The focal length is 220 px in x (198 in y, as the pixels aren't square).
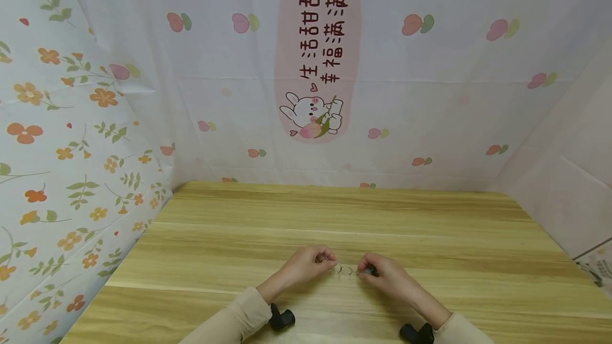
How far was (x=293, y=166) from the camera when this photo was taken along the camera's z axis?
2.149 ft

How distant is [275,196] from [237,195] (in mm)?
115

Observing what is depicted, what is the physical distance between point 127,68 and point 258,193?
0.429 m

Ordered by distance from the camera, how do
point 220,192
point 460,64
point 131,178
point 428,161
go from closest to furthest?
point 460,64 < point 131,178 < point 428,161 < point 220,192

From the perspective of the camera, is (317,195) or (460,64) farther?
(317,195)

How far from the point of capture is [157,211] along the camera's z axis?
23.66 inches

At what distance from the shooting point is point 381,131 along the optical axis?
54.0cm

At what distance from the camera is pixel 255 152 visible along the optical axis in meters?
0.622

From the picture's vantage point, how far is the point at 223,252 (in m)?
0.516

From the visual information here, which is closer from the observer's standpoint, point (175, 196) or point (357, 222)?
point (357, 222)

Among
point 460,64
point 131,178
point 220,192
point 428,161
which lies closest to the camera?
point 460,64

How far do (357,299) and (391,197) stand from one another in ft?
1.091

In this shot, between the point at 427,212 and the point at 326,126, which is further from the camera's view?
the point at 427,212

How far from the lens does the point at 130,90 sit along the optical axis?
44.4 cm

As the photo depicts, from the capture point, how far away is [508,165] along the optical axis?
600 mm

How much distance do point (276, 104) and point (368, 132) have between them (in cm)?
23.1

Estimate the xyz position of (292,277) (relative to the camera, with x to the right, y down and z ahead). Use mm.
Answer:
(-18, 200, 385)

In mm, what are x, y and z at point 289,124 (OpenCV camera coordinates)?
(-32, -130, 551)

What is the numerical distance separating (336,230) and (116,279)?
0.481m

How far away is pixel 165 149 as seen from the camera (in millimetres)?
559

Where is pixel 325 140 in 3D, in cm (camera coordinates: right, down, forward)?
(5.9, -9.3, 57.5)

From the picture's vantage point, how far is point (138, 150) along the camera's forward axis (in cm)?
52.8

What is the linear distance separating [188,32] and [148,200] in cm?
43.5
